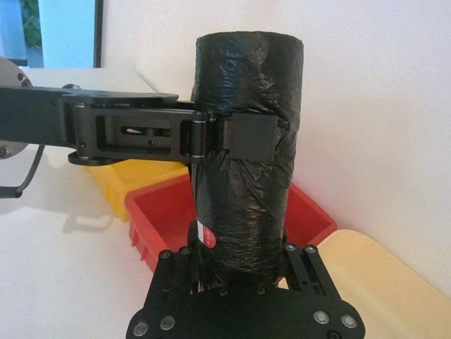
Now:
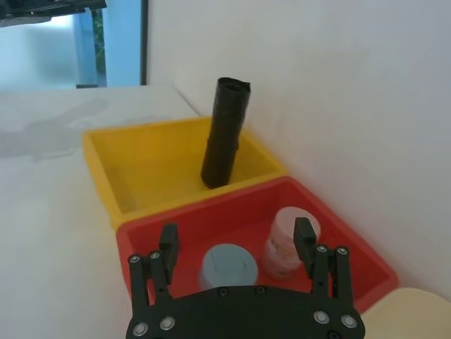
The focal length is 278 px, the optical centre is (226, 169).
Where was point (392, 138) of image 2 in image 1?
[333, 122]
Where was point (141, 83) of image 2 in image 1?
[95, 66]
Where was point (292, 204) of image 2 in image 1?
hidden
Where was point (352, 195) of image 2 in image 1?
[304, 167]
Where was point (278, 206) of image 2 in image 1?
hidden
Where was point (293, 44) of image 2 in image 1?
hidden
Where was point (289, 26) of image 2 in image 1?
[254, 28]
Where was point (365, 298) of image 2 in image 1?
[316, 237]
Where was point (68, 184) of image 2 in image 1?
[53, 163]
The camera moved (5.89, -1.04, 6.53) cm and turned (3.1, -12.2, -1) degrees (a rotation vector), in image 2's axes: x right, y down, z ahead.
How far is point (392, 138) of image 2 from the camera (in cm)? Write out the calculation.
Match in image 1: (333, 122)
Lens distortion: small
Without the rotation = (333, 122) rotated by (-3.1, 12.2, 1) degrees = (408, 136)
Disparity in x = 408 - 392 = 16 px
Pixels from centre = 408 - 226 = 182 px
Depth = (focal length * move right - pixels from centre * move ahead) / disparity = (278 * 5.89 - 182 * 6.53) / 16 = (1637.42 - 1188.46) / 16 = 448.96 / 16 = 28.1 cm
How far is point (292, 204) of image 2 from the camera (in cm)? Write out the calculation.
Match in image 1: hidden, so can't triangulate
Estimated depth ≈ 37.8 cm
